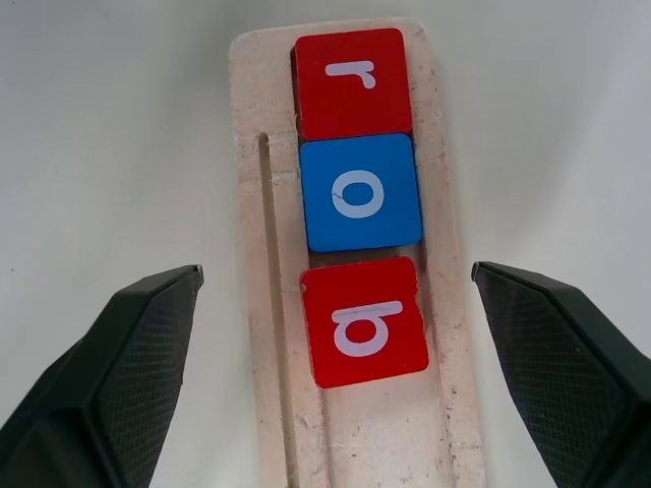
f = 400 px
Compute the depth of the spot at (x=560, y=415) in camera coordinates.

Close to 6.8cm.

The spot at (x=408, y=238) from the spot at (x=402, y=151), distance?

2.6cm

Which is further off, the spot at (x=505, y=367) or the spot at (x=442, y=245)?

It would be the spot at (x=442, y=245).

